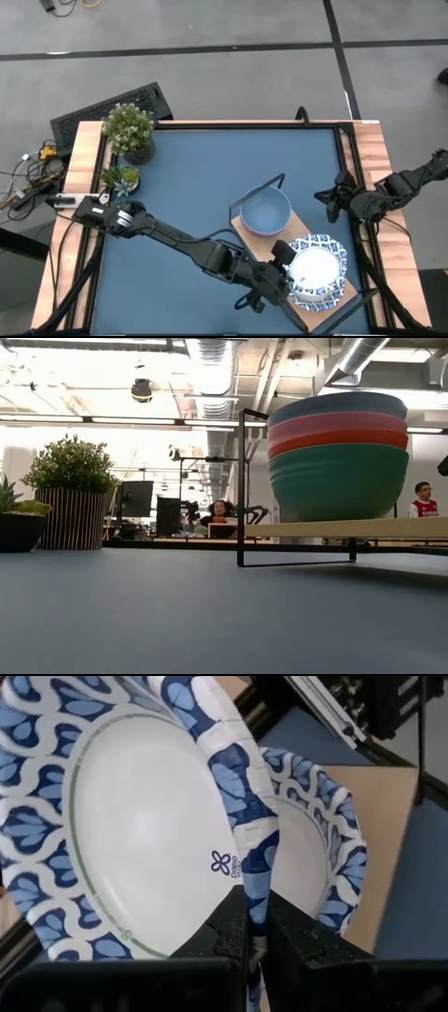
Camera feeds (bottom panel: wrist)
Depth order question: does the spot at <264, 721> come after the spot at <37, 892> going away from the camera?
Yep.

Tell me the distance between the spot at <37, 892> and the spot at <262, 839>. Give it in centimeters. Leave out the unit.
14.3

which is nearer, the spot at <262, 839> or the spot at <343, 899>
spot at <262, 839>

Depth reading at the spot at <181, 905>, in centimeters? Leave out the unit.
15.5

